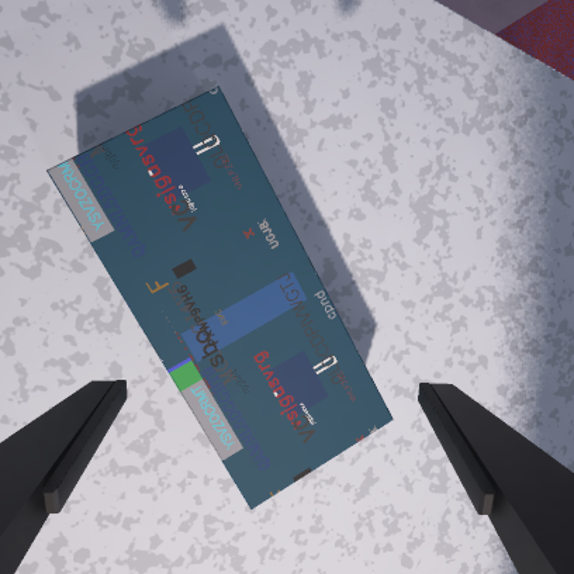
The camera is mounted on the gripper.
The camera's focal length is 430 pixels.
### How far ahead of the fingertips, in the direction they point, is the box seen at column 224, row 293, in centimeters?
Approximately 9.9 centimeters.

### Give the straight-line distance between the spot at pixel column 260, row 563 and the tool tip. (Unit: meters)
Distance is 0.228 meters.

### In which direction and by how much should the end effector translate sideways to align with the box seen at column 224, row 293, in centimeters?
Roughly 2.4 centimeters left for the box seen at column 224, row 293.

